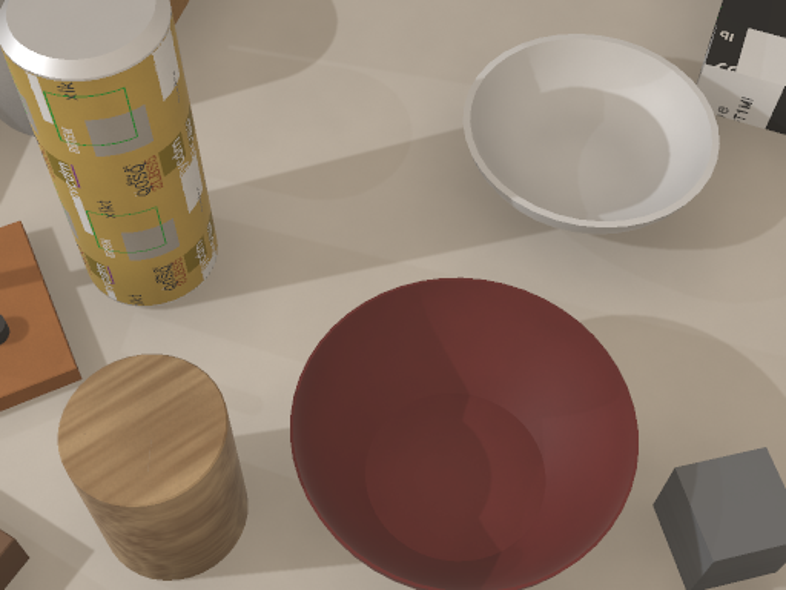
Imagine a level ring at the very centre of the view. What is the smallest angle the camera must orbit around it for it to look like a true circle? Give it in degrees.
33 deg.
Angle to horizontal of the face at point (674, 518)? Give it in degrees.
90 deg.
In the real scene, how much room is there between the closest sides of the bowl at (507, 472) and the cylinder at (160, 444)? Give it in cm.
1.8 cm.
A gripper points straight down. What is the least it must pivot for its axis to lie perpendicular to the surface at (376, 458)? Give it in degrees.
0 deg.
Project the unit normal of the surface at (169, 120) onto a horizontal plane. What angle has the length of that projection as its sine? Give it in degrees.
90 deg.
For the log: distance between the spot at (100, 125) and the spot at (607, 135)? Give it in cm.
23.4 cm.
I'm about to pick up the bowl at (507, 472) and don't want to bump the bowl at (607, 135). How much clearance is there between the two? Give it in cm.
5.1 cm.
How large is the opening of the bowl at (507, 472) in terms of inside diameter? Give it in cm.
11.2 cm.
